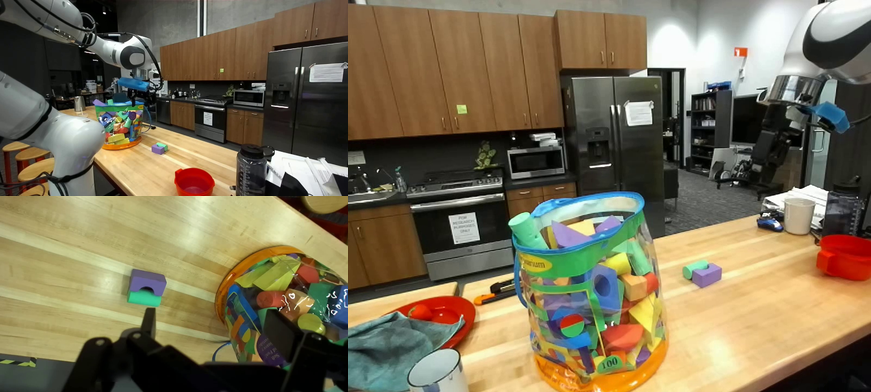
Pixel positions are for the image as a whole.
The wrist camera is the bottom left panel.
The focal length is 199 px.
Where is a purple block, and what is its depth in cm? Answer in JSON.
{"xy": [148, 280], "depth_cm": 42.8}
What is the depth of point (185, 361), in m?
0.09
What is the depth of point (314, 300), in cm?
39.6
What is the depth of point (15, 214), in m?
0.34
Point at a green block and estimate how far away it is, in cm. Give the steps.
Position in the image: (144, 298)
Edges: (127, 294), (161, 300)
Apparent span = √((161 - 127)² + (300 - 294)²) = 35 px
Actual span ≈ 7.7 cm
Distance from the camera = focal length × actual span / apparent span = 199 × 7.7 / 35 = 43.8 cm
